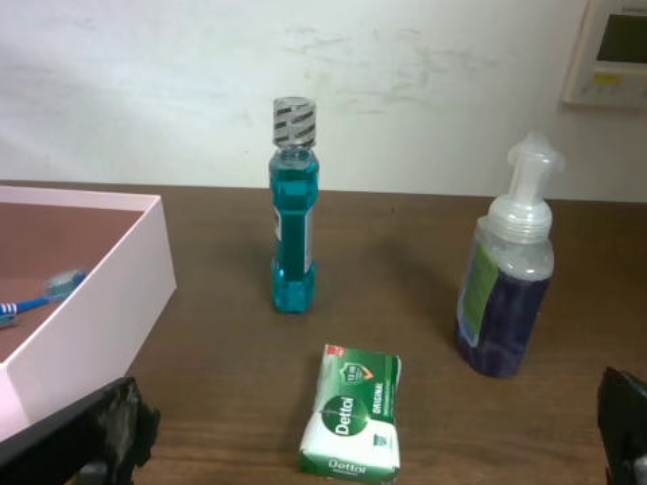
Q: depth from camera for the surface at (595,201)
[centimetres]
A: About 63.8 cm.
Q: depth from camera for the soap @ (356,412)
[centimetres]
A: About 25.8 cm.
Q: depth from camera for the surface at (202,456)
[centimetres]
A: About 26.9 cm.
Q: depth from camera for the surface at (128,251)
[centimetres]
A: About 31.8 cm.
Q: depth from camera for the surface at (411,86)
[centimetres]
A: About 55.7 cm.
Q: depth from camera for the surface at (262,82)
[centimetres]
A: About 55.8 cm.
